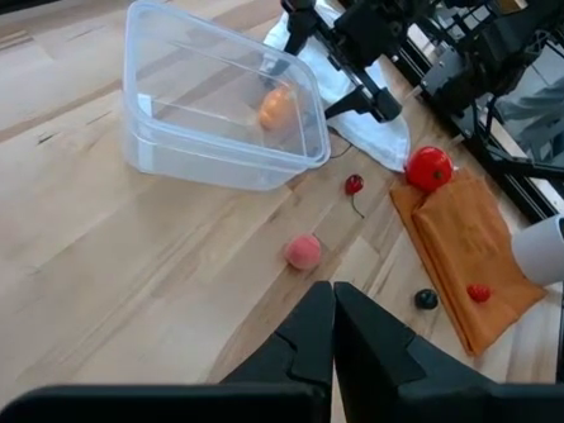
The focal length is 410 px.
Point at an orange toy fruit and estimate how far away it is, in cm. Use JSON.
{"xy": [278, 108], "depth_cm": 41.7}
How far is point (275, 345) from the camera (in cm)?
7.0
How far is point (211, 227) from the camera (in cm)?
36.5
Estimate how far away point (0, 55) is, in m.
0.321
